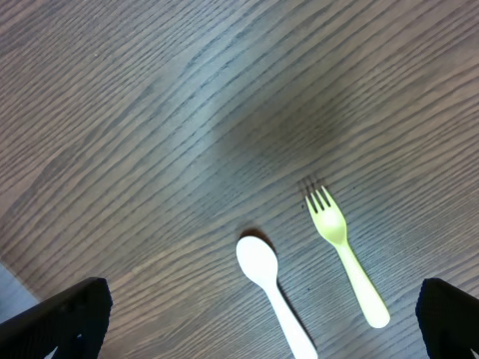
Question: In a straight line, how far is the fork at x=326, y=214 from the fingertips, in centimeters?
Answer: 19.4

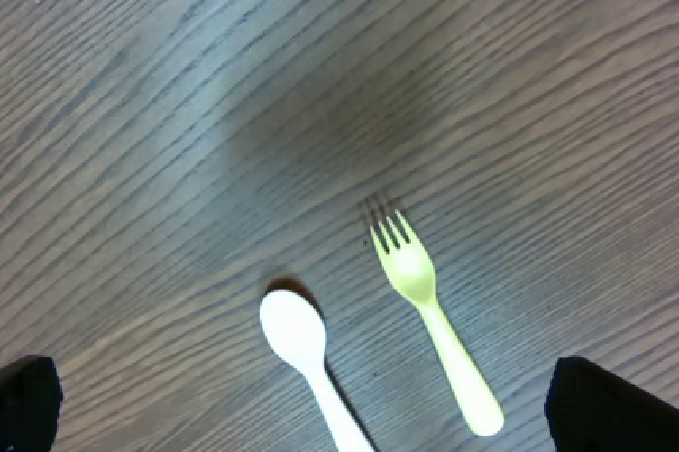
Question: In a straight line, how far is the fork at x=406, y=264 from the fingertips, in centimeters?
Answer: 19.5

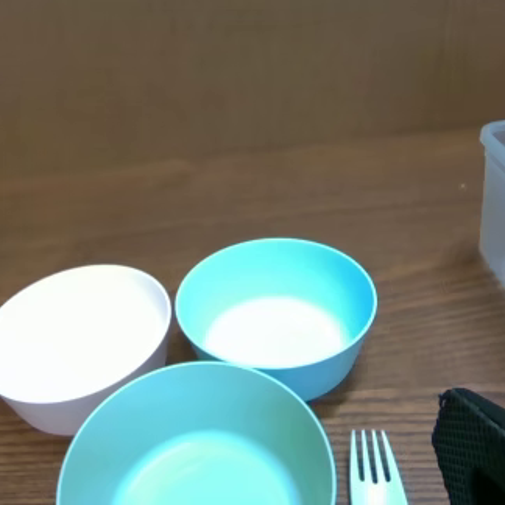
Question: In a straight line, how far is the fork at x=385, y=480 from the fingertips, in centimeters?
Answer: 19.9

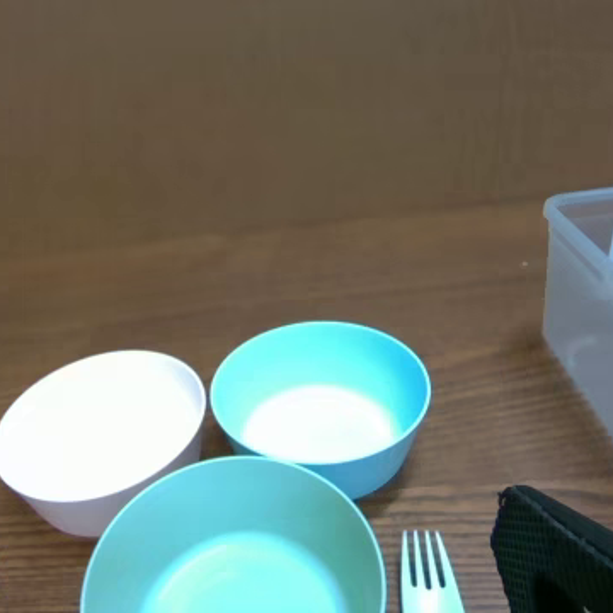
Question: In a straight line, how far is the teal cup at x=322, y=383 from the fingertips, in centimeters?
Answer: 28.3

